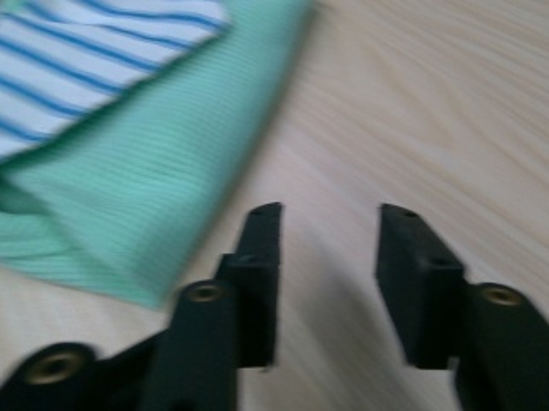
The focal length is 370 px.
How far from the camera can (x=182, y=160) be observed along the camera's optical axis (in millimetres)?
134

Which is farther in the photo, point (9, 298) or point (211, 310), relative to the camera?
point (9, 298)

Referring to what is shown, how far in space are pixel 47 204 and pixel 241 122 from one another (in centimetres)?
7.5

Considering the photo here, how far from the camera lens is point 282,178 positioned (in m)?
0.15

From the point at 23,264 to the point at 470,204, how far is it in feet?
0.54

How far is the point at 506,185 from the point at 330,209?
69mm

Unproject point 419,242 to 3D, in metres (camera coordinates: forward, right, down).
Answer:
(0.075, 0.030, 0.008)

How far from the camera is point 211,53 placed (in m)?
0.16

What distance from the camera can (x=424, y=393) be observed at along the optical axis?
0.358ft

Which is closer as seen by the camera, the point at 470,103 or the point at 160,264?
the point at 160,264

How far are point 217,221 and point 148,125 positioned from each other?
0.144 feet

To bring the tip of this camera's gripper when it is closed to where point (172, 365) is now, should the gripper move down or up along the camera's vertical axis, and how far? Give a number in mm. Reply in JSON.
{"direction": "down", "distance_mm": 16}

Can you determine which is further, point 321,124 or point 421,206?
point 321,124

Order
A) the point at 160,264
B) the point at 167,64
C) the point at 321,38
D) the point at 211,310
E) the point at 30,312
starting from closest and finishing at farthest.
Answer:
the point at 211,310 < the point at 160,264 < the point at 30,312 < the point at 167,64 < the point at 321,38

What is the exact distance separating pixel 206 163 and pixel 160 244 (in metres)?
0.04

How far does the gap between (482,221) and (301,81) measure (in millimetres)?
98

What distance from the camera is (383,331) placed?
118 millimetres

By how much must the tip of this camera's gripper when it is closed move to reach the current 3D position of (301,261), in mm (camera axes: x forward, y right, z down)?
(20, -5, 13)

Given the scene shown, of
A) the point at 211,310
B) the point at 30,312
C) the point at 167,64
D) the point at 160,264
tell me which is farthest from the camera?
the point at 167,64

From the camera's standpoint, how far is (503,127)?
15.1 centimetres

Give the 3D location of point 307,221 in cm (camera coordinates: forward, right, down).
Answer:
(13.8, 1.3, 0.6)

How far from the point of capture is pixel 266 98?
0.526 feet

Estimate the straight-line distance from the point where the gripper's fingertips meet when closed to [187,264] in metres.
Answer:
0.04

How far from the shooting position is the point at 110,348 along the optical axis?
4.84 inches

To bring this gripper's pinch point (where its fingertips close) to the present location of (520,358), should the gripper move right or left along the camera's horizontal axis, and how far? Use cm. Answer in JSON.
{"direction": "right", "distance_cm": 2.1}

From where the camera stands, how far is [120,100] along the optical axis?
0.15 meters

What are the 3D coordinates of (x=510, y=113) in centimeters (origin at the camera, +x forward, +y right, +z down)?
(15.4, 10.1, -3.9)
